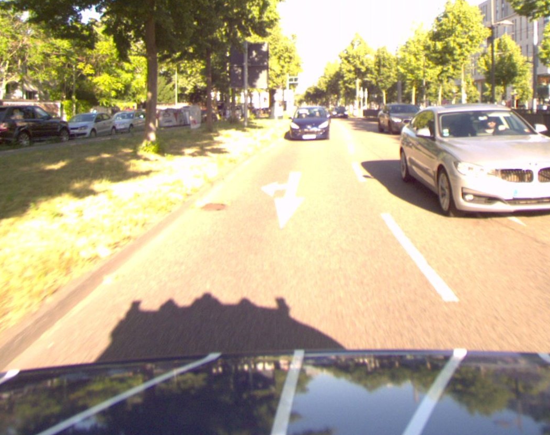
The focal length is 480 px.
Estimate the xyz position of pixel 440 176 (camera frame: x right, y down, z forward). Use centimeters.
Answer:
(246, -62, 698)

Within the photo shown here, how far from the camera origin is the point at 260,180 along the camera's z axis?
1102 cm

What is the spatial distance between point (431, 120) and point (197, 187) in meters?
4.63

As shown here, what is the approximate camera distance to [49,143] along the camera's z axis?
19420 mm

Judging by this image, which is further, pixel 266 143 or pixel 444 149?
pixel 266 143

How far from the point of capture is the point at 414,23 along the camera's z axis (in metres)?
30.2

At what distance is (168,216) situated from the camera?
7092 millimetres

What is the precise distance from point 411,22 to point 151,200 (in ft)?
94.0

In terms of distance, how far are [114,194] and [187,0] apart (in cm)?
580

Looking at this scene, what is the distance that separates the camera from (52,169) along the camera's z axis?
11367 mm

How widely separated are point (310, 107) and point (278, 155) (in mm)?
7722

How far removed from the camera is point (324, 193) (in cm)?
919

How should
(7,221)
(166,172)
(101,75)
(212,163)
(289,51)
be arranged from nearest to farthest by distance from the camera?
(7,221), (166,172), (212,163), (289,51), (101,75)

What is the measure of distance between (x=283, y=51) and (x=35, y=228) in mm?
37350

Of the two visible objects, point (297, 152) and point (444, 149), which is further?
point (297, 152)

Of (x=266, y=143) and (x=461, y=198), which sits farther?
(x=266, y=143)

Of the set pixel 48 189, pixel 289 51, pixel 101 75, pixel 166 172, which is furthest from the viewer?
pixel 101 75

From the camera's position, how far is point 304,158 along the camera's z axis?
14788mm

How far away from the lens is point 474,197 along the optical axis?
273 inches

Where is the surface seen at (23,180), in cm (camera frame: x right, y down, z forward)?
(-495, -78, 973)

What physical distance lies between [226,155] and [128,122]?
16.7 meters

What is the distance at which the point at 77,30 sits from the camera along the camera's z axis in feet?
51.2

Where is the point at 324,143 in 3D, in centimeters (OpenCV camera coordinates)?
(203, -309, 1937)
